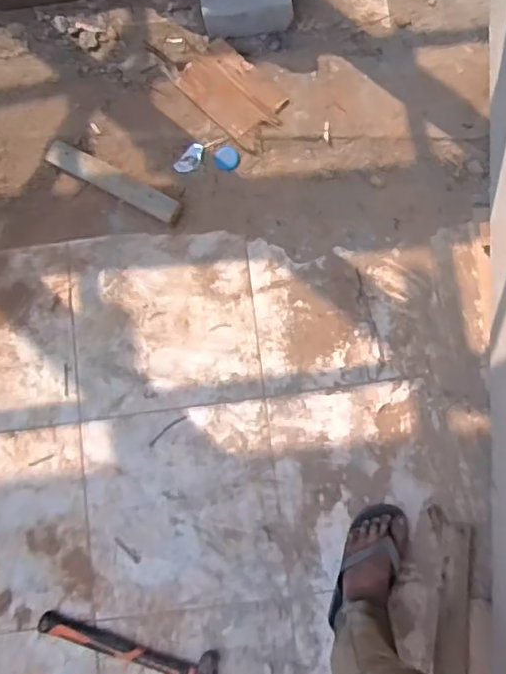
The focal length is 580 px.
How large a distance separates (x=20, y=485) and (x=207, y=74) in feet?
3.159

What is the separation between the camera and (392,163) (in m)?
1.226

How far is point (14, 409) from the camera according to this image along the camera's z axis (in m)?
1.330

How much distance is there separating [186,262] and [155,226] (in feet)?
0.353

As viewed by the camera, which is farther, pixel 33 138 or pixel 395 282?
pixel 33 138

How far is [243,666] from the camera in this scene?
1219mm

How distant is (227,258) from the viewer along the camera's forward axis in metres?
1.269

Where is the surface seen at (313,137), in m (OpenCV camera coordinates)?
(0.133, -0.442, 1.235)

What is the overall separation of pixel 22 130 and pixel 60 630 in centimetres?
106.2

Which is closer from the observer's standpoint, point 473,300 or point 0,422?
point 473,300

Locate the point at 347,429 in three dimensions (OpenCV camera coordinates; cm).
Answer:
(19.9, 19.0, 122.2)

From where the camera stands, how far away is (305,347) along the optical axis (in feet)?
4.058

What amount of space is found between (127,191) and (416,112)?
2.182ft

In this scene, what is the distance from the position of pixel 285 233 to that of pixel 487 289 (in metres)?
0.448

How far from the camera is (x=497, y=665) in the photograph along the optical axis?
44.45 inches

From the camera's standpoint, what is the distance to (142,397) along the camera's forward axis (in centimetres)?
127.4

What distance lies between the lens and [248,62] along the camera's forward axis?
123.7 centimetres

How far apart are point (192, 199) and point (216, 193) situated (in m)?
0.055

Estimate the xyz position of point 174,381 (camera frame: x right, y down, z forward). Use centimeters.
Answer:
(-16.6, 9.1, 126.9)

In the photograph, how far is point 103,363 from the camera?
1.284 meters

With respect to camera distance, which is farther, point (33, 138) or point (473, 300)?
point (33, 138)
